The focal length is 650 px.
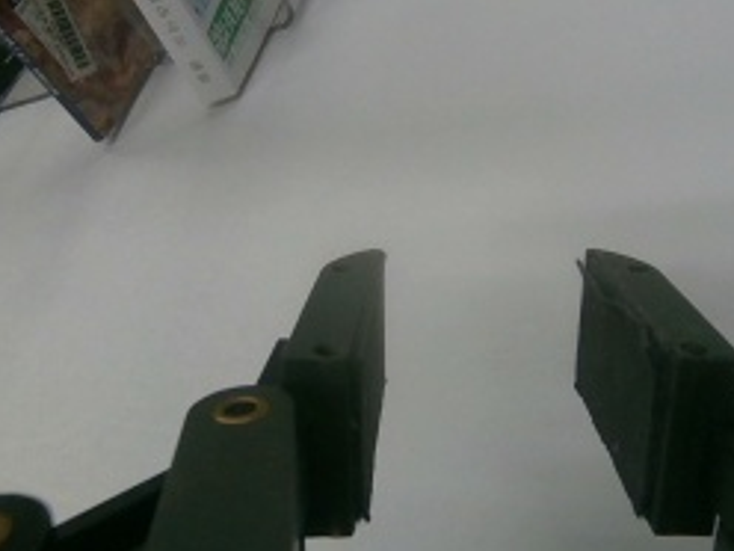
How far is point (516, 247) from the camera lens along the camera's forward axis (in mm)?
174

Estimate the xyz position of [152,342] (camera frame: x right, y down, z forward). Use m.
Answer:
(-0.070, 0.022, 0.219)

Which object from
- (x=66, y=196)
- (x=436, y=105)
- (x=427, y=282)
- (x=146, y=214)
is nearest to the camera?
(x=427, y=282)

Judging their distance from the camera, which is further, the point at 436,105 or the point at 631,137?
the point at 436,105

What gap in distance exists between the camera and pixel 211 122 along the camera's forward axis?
281mm

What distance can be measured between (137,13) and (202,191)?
0.131 m

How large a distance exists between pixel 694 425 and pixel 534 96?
0.503ft

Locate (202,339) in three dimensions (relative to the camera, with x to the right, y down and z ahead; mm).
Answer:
(-51, 20, 208)

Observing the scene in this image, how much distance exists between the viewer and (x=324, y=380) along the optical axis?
0.248 ft

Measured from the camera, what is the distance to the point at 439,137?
211 millimetres

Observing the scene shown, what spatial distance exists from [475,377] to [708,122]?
93 mm

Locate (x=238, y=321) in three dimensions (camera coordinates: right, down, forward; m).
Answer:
(-0.040, 0.014, 0.206)

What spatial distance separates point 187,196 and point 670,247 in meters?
0.180

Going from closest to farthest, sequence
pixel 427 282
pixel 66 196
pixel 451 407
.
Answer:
pixel 451 407, pixel 427 282, pixel 66 196

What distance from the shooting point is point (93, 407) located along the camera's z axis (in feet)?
0.702

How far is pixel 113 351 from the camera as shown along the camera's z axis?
0.737 feet

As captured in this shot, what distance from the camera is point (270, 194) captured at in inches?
9.25

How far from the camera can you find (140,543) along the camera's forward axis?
69 mm

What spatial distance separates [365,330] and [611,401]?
35 millimetres

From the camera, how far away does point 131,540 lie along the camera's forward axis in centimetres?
6.9

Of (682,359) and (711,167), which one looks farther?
(711,167)

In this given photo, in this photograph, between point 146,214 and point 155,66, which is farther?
point 155,66

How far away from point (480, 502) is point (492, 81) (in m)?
0.139
